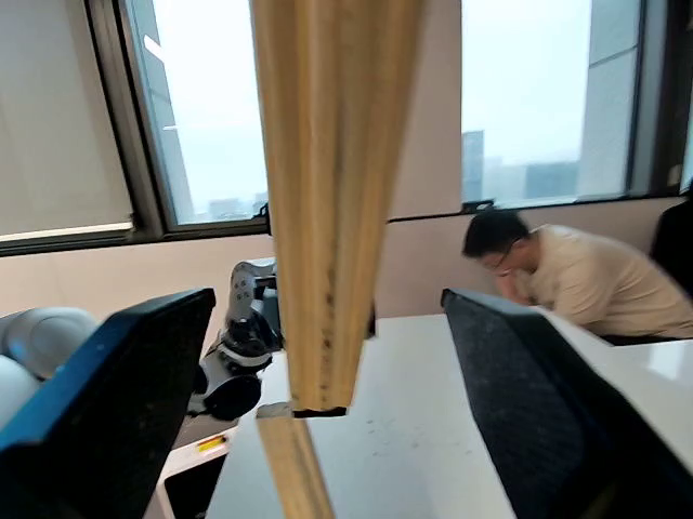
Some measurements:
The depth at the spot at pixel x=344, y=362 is 0.119 m.
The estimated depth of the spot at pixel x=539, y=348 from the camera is 0.061 m.
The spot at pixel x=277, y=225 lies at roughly 0.092 m from the camera.
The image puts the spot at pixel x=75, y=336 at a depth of 0.281 m.
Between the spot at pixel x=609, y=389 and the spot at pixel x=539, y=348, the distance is 0.011 m.
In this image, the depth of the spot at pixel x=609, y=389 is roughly 0.054 m.
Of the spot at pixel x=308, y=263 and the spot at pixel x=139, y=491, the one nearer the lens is the spot at pixel x=139, y=491.
